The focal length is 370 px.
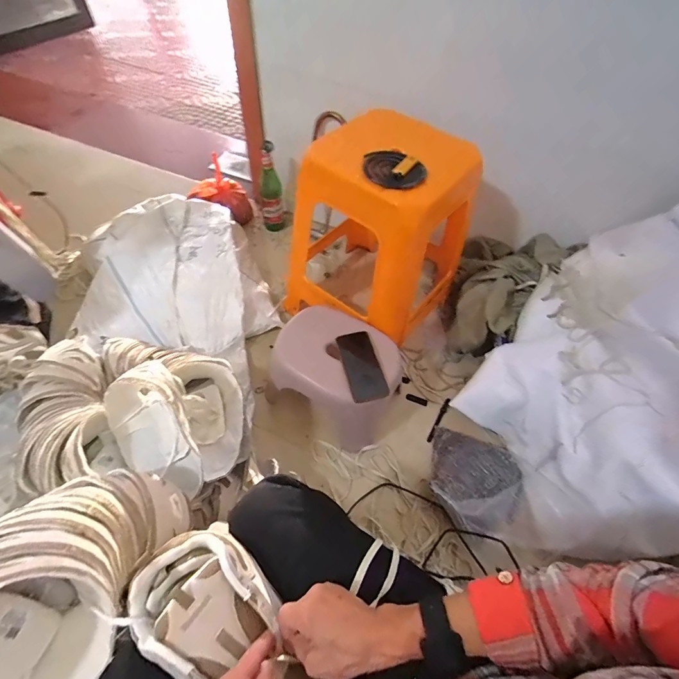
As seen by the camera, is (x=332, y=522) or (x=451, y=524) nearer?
(x=332, y=522)

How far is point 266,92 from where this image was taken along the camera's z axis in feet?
3.516

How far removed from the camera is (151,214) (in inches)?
43.97

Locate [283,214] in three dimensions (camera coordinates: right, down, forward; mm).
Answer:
(-192, -431, 1282)

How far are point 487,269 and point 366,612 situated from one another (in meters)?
0.921

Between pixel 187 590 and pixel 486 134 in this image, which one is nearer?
pixel 187 590

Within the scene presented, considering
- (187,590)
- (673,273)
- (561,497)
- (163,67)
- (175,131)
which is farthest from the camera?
(163,67)

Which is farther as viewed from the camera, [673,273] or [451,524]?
[673,273]

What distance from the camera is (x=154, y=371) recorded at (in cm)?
63.2

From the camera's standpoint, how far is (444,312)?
3.697 feet

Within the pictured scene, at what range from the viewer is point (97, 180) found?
1419mm

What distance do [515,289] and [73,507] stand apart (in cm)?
105.6

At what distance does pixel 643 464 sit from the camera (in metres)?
0.644

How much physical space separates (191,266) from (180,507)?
2.330 feet

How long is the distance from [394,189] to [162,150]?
5.425 ft

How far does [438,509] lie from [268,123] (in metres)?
1.168

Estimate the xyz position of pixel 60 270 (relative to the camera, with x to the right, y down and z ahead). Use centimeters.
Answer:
(-86.5, -21.4, 115.2)

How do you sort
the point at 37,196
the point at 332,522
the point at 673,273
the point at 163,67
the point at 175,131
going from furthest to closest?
1. the point at 163,67
2. the point at 175,131
3. the point at 37,196
4. the point at 673,273
5. the point at 332,522

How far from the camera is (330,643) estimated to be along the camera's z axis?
33.0 cm

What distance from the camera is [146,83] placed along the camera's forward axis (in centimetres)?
204.0

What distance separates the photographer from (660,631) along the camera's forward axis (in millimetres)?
266

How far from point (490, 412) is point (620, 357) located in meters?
0.302

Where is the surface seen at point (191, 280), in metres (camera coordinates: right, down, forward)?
(-0.411, -0.163, 1.031)
